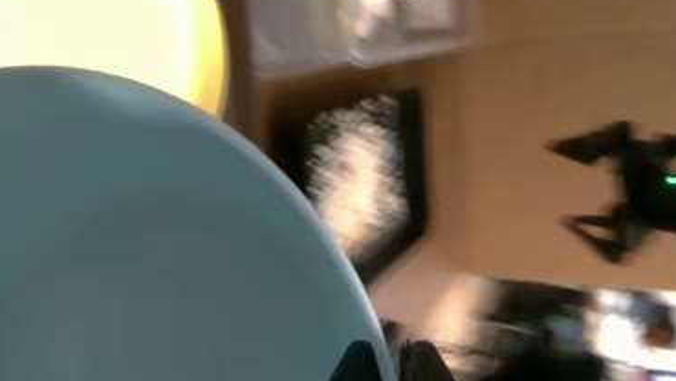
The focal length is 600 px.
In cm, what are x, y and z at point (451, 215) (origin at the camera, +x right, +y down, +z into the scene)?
(18.3, 3.9, 95.0)

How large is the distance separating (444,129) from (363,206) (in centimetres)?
30.0

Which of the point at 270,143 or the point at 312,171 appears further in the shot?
the point at 312,171

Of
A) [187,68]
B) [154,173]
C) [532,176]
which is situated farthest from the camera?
[532,176]

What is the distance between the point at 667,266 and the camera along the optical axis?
878 mm

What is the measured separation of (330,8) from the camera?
57.1 centimetres

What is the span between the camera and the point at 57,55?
13.21 inches

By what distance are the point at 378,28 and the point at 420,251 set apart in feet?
1.134

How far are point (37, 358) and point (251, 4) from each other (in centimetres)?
38.9

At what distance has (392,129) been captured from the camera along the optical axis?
0.723m

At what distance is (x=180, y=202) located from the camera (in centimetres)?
13.3

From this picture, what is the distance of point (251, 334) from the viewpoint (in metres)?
0.129

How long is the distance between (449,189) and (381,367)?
0.870 metres

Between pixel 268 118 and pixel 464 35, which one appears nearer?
pixel 268 118

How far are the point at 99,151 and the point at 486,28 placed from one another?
908 mm

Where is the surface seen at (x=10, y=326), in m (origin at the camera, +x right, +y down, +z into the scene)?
(-0.070, 0.029, 0.134)

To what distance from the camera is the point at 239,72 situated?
464 millimetres

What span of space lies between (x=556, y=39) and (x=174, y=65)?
685 mm

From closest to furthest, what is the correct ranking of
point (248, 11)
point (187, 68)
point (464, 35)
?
point (187, 68) → point (248, 11) → point (464, 35)

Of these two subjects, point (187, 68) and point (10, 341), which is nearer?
point (10, 341)

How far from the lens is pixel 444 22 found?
66.5 cm

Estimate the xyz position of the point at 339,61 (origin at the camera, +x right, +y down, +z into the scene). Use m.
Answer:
(0.003, -0.132, 0.605)

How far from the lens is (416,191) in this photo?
74.9 centimetres
